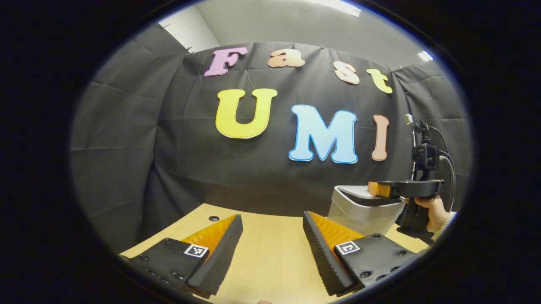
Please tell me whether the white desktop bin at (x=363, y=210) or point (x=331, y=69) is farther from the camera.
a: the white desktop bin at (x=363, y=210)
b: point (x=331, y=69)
b
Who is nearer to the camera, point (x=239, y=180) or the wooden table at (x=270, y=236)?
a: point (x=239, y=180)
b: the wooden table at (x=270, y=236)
b
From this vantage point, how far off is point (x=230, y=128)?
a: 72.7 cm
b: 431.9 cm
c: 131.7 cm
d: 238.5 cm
a
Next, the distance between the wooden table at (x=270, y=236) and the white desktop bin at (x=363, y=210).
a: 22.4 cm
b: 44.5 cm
b
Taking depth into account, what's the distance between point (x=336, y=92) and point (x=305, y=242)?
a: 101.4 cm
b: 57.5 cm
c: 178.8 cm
a
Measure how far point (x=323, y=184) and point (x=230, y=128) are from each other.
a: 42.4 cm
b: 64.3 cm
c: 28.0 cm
b
